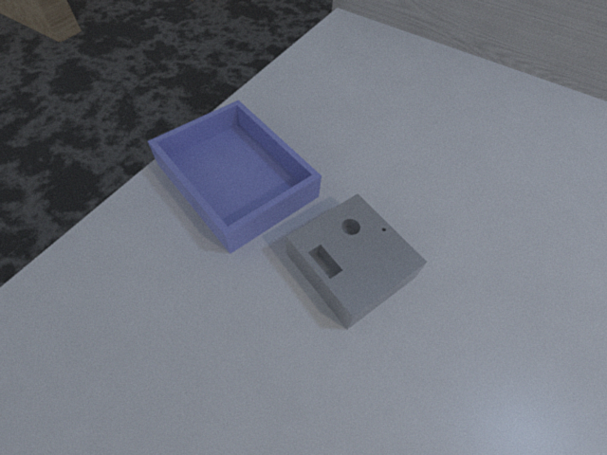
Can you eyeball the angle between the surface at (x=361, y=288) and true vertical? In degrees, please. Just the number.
90
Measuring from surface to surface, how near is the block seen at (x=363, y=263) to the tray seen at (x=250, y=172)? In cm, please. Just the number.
4
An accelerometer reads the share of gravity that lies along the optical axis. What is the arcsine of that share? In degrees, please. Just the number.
57
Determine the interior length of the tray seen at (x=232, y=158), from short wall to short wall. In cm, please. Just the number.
16
